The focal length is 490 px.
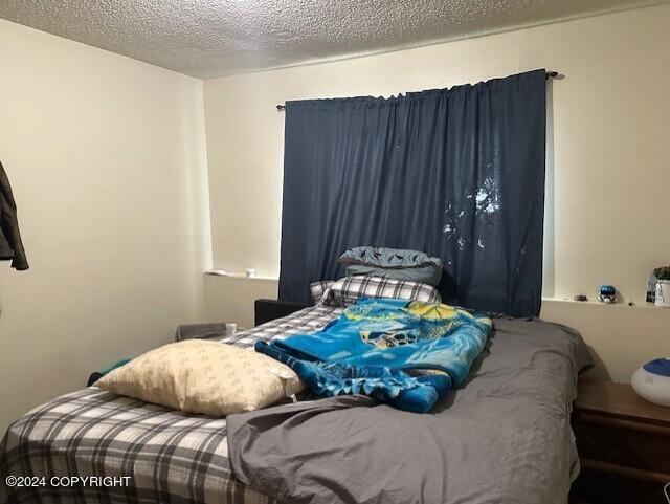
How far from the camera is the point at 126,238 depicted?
11.0ft

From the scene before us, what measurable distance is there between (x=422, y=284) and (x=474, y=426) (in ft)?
4.89

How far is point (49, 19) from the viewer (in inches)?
103

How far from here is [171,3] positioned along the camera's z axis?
2430 millimetres

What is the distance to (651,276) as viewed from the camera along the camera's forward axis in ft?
8.53

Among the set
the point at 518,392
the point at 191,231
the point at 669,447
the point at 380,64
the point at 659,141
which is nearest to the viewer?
the point at 518,392

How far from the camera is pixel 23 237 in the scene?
2.74 metres

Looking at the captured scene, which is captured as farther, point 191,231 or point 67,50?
point 191,231

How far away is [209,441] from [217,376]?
23 cm

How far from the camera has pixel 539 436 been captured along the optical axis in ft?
4.55

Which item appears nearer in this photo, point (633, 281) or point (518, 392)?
point (518, 392)

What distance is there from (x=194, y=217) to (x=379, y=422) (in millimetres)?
2933

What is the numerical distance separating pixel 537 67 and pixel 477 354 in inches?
69.6

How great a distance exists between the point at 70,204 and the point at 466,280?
7.98 feet

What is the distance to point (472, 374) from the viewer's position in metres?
1.88

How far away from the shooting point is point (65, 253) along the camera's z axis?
2.96 metres

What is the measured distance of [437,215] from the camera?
3031 millimetres

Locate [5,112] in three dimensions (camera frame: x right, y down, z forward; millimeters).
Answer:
(-1761, -745, 2641)

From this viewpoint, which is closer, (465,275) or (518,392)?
(518,392)

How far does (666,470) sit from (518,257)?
121 centimetres

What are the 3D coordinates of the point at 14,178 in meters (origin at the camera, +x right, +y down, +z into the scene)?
(-1.75, -0.40, 2.69)

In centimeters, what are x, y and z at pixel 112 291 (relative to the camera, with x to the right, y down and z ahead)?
(-147, 26, 327)

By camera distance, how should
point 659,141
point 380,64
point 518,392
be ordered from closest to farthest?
point 518,392 → point 659,141 → point 380,64
